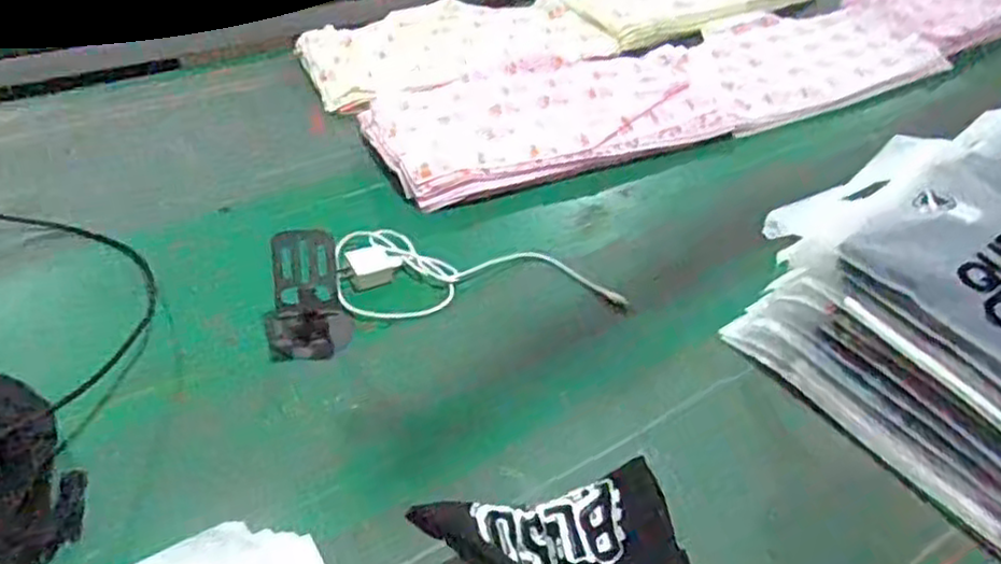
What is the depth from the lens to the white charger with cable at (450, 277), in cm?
85.1
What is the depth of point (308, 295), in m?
0.72
